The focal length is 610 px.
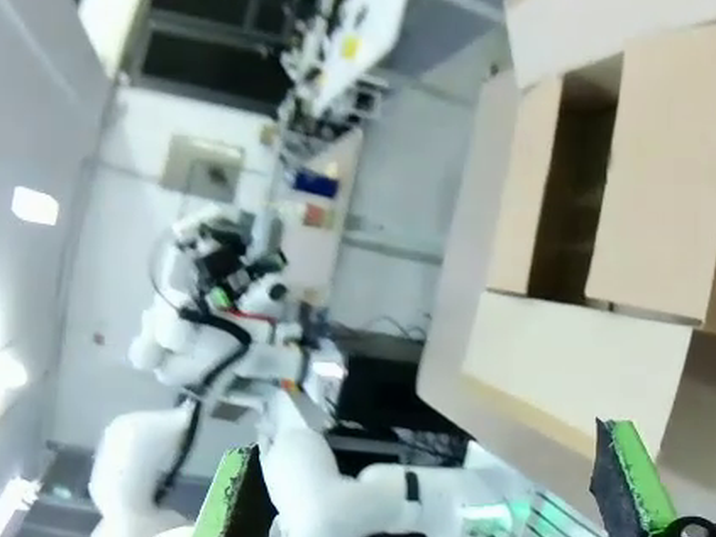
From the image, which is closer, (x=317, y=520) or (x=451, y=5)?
(x=317, y=520)

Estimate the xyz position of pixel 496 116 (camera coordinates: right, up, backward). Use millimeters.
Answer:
(237, 266, -1032)

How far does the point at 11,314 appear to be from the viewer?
3968 mm

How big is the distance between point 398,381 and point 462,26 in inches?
90.85

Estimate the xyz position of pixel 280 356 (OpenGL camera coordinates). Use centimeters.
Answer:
(-26.4, -29.4, -205.3)

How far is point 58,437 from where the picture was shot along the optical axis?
5.63 metres

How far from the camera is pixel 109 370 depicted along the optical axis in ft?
18.95

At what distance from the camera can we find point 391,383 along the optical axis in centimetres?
205.7

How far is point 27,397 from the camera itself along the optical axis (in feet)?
14.77

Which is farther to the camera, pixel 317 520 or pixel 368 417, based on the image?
pixel 368 417

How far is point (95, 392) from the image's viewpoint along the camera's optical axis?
5741 mm

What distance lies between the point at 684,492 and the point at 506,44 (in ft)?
8.82

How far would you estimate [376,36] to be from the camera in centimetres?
201.5

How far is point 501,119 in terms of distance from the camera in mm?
1011

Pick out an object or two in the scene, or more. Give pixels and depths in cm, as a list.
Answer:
- box (691, 192): 41.7 cm

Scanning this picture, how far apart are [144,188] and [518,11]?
18.508ft

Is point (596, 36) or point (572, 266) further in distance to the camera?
point (572, 266)

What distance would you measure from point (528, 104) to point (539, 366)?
31.4 centimetres
